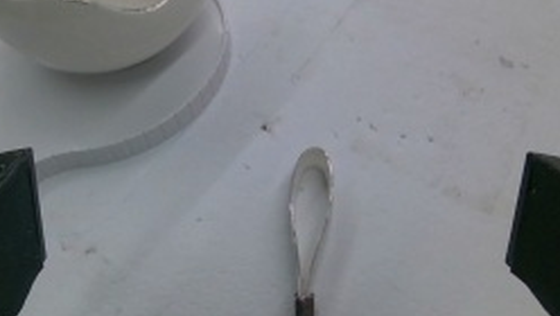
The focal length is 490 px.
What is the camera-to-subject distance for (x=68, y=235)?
243mm

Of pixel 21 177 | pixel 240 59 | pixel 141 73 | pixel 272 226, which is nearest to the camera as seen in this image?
pixel 21 177

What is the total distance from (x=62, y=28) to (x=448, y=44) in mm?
223

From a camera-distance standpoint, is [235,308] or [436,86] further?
[436,86]

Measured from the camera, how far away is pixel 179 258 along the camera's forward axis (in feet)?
0.775

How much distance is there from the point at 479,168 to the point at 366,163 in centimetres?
5.6

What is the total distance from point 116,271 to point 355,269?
0.114 m

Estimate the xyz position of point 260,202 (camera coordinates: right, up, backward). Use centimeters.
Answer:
(-1.1, -2.2, -25.2)

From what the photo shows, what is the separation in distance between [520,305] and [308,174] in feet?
0.361

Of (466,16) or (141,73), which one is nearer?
(141,73)

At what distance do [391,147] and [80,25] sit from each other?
17.0 centimetres

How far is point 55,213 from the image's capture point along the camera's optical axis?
25.0cm

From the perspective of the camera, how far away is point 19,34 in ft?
0.748

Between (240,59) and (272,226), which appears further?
(240,59)

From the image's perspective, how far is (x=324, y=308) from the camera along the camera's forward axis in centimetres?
22.3

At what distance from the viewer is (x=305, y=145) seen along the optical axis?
27.1 centimetres

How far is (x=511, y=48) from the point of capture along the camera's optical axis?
306 millimetres

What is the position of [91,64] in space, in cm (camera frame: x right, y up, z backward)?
(-10.0, 5.0, -25.0)

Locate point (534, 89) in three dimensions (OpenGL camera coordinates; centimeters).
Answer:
(14.0, 3.9, -28.8)

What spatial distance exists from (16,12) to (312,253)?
7.07 inches

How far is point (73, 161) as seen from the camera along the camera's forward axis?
10.28 inches

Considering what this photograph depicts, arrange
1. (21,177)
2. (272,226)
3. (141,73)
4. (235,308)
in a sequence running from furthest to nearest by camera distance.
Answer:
(141,73)
(272,226)
(235,308)
(21,177)

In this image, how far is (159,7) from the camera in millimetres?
235
